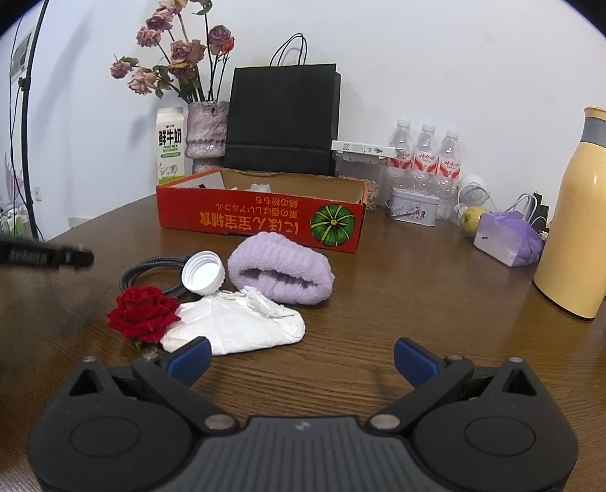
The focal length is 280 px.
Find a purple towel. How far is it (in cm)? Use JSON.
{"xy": [287, 272], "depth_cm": 24.4}
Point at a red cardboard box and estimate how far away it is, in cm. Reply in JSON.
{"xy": [314, 210], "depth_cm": 36.5}
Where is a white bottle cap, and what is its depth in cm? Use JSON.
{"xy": [203, 275], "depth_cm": 24.8}
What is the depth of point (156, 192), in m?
0.400
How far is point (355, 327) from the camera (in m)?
0.240
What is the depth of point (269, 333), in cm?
20.9
